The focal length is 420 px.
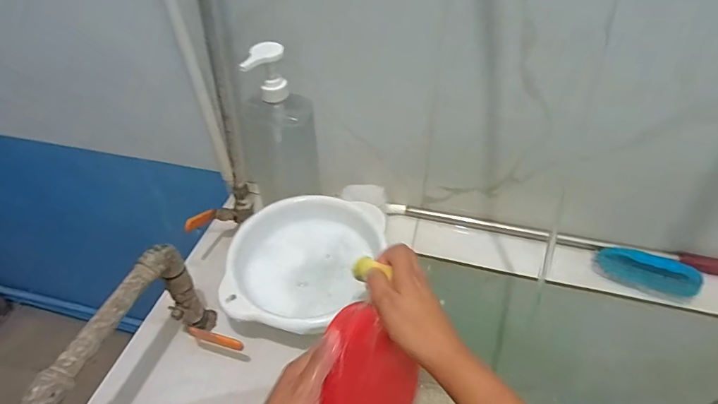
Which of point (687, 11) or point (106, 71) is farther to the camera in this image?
point (106, 71)

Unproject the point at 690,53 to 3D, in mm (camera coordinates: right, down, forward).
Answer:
(345, -155, 437)

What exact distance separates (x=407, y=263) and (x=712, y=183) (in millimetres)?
405

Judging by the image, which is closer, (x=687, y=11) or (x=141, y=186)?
(x=687, y=11)

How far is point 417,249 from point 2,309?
1.597 m

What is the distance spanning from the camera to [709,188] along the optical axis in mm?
515

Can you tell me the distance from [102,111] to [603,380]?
3.738 feet

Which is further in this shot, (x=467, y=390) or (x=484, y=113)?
(x=484, y=113)

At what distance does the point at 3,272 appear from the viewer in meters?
1.434

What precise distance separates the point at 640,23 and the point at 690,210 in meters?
0.256

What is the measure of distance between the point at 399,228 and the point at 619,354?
458mm

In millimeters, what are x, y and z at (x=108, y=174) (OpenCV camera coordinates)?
(-593, -64, 996)

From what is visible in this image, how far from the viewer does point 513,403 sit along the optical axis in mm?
306

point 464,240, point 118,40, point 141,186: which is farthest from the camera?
point 141,186

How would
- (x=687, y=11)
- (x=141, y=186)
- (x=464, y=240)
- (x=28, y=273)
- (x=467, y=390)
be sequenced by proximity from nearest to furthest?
(x=467, y=390) → (x=687, y=11) → (x=464, y=240) → (x=141, y=186) → (x=28, y=273)

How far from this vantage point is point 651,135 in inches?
19.63

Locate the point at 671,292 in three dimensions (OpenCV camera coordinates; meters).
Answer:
(0.413, 0.119, 0.556)

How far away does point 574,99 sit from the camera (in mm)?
502

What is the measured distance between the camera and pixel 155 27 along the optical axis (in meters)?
0.888

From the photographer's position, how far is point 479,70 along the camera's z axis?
1.682 feet

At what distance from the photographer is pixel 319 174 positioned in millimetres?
646

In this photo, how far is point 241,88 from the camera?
1.911ft

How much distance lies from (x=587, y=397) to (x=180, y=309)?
751 mm
